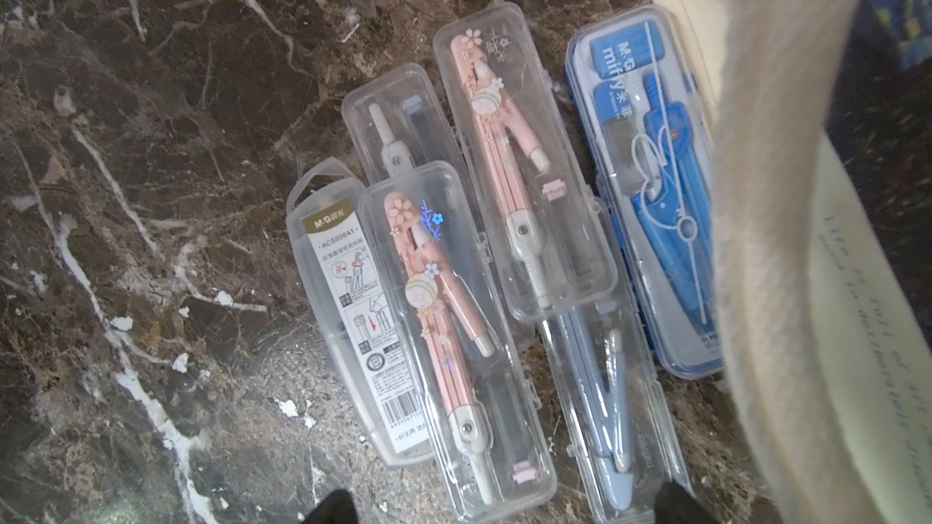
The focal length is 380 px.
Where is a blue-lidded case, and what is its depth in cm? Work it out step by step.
Location: (633, 86)
Opposite edges: (614, 17), (710, 373)
Apparent size = sqrt((710 - 614)^2 + (373 - 17)^2) = 369 px
True size: about 15.7 cm
Depth = focal length * true size / apparent size = 380 * 15.7 / 369 = 16.2 cm
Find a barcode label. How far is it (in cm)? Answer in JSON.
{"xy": [400, 408], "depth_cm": 17.4}
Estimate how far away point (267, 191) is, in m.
0.201
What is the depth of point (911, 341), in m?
0.120
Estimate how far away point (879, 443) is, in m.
0.154
